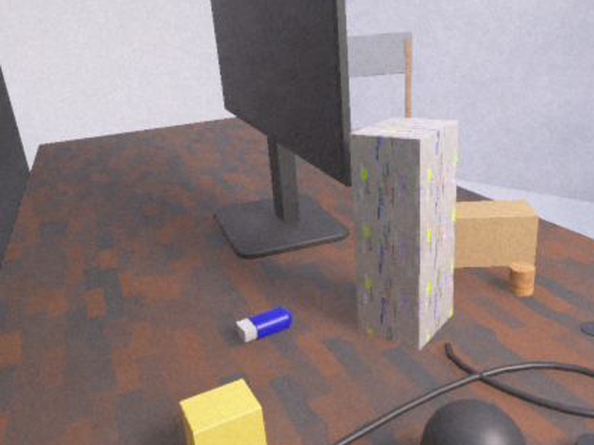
Could you figure out which of point [141, 392] and the block at [224, 431] is farther away? point [141, 392]
Tell me the distance from the viewpoint to the box at [494, 234]. Report lengths in cm. 63.1 centimetres
Depth check: which is nearer the camera, the cylinder at [520, 278] or point [448, 185]? point [448, 185]
